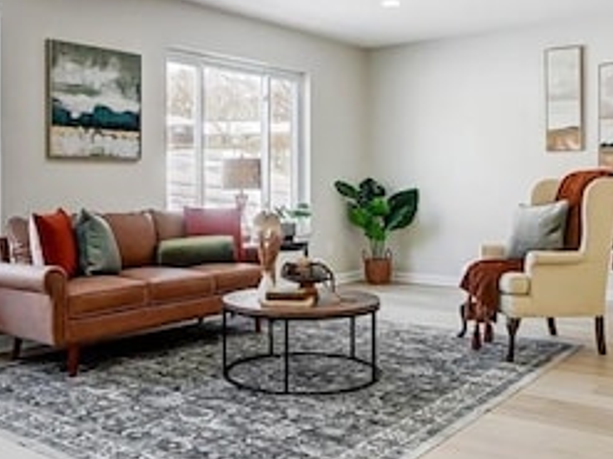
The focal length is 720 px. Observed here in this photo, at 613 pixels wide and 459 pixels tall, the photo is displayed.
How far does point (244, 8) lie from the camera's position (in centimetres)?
606

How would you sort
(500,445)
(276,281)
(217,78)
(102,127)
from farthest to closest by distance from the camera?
(217,78) → (102,127) → (276,281) → (500,445)

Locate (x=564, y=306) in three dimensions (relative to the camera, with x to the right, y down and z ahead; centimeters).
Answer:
(154, 45, 446)

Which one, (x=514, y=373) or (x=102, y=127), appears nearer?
(x=514, y=373)

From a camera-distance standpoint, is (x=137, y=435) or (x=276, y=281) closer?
(x=137, y=435)

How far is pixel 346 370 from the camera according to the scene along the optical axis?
13.3 ft

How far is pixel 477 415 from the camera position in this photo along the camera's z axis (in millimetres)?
3358

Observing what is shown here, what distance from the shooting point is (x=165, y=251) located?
4.97 m

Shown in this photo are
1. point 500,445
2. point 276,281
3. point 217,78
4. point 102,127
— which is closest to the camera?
point 500,445

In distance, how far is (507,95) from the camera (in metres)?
7.04

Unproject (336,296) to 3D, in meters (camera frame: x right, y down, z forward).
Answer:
(0.15, 0.36, 4.04)

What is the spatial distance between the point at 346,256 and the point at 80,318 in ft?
13.8

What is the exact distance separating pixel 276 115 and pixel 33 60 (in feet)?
9.40

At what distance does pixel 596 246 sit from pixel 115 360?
300cm

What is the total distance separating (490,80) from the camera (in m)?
7.15

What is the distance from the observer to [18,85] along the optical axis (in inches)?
179

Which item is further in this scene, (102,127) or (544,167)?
(544,167)

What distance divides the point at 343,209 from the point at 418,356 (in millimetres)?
3436

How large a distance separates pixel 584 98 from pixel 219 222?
3585mm

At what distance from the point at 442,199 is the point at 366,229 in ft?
2.80

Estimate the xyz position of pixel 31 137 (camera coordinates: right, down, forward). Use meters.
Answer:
(-1.85, -0.62, 4.65)

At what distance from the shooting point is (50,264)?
419cm

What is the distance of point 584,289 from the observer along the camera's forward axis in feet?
14.8
